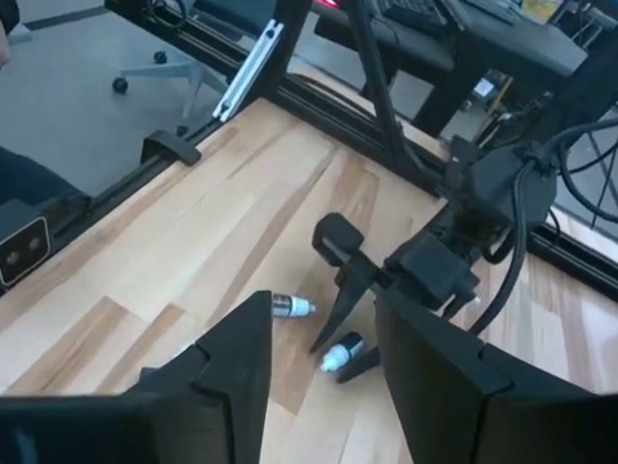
Question: In this image, is the surface at (617, 357) over 40 cm away from the camera? Return a boolean.
Answer: true

Question: Of the surface at (379, 416) and the surface at (323, 257), which lies nearer to the camera?
Answer: the surface at (379, 416)

Question: For this image, is the surface at (85, 108) less than 90 cm away from the camera? Return a boolean.
Answer: false

Question: Can you tell if the surface at (139, 339) is closer to the camera than the surface at (262, 123)? Return a boolean.
Answer: true

Question: The surface at (313, 161) closer than 100 cm to the lens? Return a boolean.
Answer: true

Question: How long would a straight line from the surface at (139, 339) to the surface at (313, 161) be (centimeters)?
Answer: around 33.5 cm

